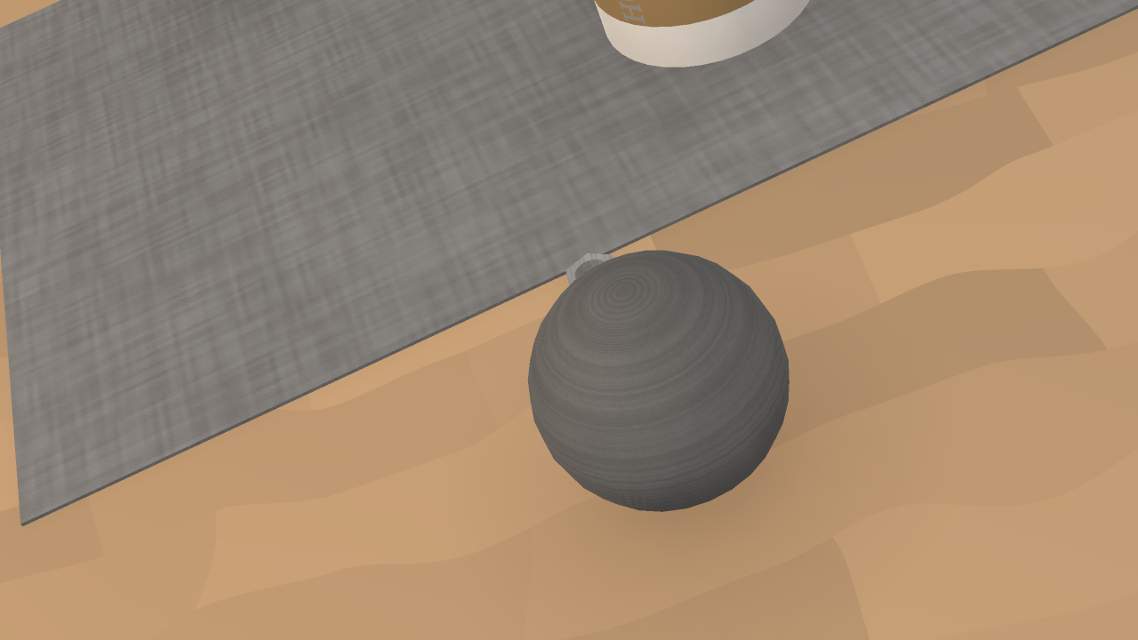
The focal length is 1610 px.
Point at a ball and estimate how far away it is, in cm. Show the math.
Position in the image: (659, 380)
Opposite edges: (601, 263), (717, 496)
Size in the image = sqrt((717 - 601)^2 + (496 - 263)^2) = 260 px
Physical size: about 5.5 cm
Distance from the camera = focal length * physical size / size in the image = 1610 * 5.5 / 260 = 34.1 cm
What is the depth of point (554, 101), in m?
0.48
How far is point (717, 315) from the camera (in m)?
0.33
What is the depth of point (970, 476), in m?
0.34
